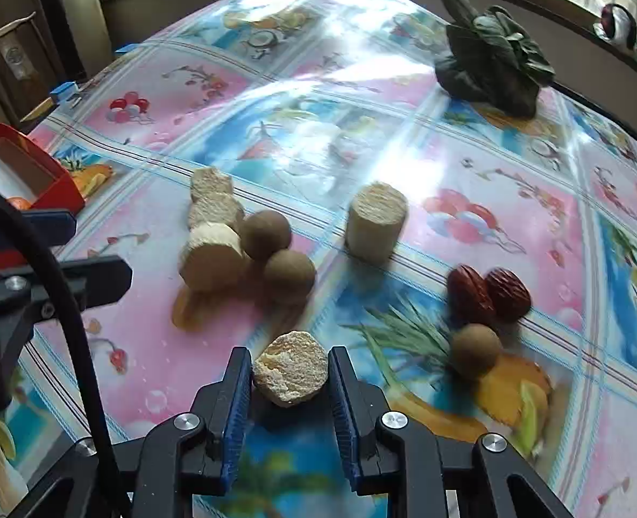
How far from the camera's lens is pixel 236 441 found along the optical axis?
3.07 inches

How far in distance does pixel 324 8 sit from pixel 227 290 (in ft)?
1.240

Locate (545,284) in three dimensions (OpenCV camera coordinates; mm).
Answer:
(126, 12, 151)

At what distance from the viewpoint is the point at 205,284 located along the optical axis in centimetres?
14.2

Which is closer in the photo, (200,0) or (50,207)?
(50,207)

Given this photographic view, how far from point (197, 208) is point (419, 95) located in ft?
0.777

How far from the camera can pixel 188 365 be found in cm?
12.5

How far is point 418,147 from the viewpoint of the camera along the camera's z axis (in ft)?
0.717

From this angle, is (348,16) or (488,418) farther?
(348,16)

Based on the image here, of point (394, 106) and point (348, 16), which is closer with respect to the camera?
point (394, 106)

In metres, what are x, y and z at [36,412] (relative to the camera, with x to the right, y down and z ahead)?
(-0.132, 0.072, 0.102)

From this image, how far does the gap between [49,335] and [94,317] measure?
31mm

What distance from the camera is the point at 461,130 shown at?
24.0cm

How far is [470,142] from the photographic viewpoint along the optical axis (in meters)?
0.229

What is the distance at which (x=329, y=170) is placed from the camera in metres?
0.199

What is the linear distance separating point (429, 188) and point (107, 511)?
0.210 meters

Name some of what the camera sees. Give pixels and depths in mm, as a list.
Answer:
- dark leafy vegetable (493, 60): 252 mm
- pale crumbly fruit chunk (291, 375): 112 mm

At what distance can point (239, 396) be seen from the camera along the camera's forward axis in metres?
0.089
